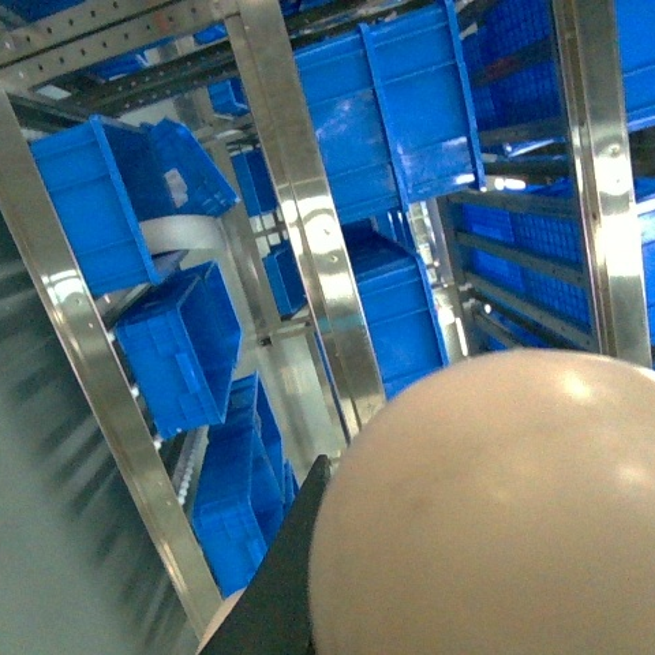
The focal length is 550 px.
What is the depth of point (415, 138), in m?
1.072
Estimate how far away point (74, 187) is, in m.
1.128
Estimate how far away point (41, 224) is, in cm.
111.6
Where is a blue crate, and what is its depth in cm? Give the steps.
Location: (393, 116)
Edge pixels: (317, 133), (469, 91)
Span in pixels = sqrt((469 - 317)**2 + (133 - 91)**2) = 158 px
Physical span ~ 29.9 cm
Depth = focal length * physical span / span in pixels = 550 * 29.9 / 158 = 104.1 cm
